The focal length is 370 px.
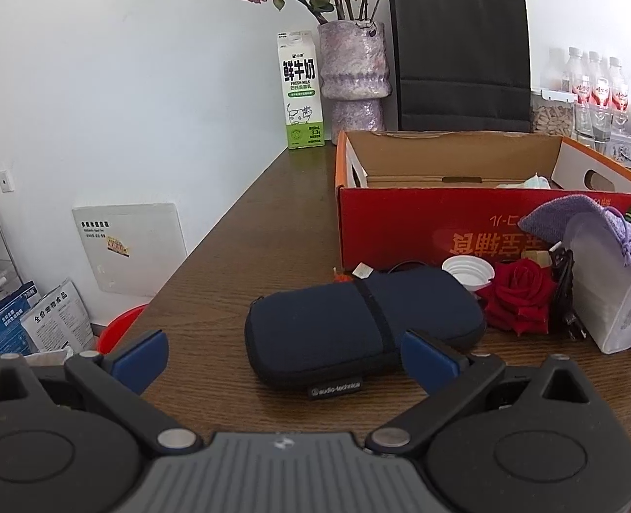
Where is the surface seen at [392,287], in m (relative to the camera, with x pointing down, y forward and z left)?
(0.019, 0.224, -0.048)

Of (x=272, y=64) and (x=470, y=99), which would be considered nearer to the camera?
(x=470, y=99)

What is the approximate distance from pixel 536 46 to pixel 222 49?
0.704m

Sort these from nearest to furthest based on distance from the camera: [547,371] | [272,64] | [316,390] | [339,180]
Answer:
[547,371]
[316,390]
[339,180]
[272,64]

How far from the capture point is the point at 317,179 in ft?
1.689

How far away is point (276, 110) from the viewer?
0.771 m

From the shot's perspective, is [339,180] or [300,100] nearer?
[339,180]

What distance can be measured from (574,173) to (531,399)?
467 mm

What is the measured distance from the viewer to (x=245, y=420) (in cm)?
18.0

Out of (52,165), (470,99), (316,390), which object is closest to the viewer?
(316,390)

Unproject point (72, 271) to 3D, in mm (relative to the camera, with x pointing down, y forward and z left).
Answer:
(65, 1159, 909)

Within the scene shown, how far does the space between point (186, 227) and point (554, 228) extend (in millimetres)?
915

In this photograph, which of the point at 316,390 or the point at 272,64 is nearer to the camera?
the point at 316,390

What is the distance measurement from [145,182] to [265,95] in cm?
42.0

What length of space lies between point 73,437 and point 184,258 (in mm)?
1023

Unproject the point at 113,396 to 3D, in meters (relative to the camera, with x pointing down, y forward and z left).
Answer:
(0.032, 0.069, 0.044)

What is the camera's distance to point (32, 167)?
95.9 centimetres

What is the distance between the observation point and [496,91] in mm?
566

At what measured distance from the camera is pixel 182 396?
19.4cm

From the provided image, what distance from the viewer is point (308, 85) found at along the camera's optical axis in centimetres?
64.3

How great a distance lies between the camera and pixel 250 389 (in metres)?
0.200

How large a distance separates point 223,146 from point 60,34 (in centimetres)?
63.9

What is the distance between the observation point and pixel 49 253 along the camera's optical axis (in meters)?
1.144
